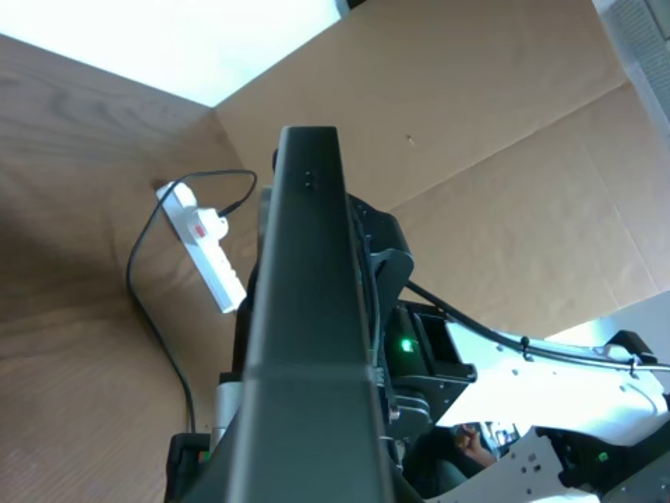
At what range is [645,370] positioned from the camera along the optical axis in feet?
1.14

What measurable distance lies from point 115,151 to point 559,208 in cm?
83.6

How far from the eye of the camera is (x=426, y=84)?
3.144 feet

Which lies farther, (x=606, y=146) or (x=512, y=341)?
(x=606, y=146)

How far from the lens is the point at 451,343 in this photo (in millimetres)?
301

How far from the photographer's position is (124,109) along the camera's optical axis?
680mm

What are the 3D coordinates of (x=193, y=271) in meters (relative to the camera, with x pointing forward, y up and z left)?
(0.640, -0.029, 0.203)

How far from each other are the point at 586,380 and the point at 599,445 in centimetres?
9.0

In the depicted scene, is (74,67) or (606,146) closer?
(74,67)

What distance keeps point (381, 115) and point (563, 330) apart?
60.1 cm

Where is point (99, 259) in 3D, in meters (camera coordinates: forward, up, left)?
(0.476, -0.008, 0.254)

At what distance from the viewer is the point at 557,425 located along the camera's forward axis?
1.040ft

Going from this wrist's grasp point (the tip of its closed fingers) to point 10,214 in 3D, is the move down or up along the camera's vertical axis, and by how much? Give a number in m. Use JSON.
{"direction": "up", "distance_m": 0.068}

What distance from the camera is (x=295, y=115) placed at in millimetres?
1021

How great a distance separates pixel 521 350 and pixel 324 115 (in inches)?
31.47

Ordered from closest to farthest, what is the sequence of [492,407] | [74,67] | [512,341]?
[492,407] < [512,341] < [74,67]

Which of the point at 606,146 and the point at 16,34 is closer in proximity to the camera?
the point at 16,34

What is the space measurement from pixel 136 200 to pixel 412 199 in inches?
23.35

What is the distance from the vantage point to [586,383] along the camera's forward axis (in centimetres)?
31.6

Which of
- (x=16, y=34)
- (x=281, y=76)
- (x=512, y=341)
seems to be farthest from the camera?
(x=281, y=76)

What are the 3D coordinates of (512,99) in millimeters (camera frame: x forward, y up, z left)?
(934, 307, -359)

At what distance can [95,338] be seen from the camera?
16.54 inches

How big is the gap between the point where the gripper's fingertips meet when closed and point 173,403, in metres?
0.44

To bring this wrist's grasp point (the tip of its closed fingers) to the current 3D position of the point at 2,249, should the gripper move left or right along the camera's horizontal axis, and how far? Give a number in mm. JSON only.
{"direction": "left", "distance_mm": 279}

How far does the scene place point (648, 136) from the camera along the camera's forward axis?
0.90 metres

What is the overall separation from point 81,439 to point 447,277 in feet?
2.61

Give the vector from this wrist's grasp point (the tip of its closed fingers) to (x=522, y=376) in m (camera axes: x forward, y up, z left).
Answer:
(0.206, -0.048, -0.128)
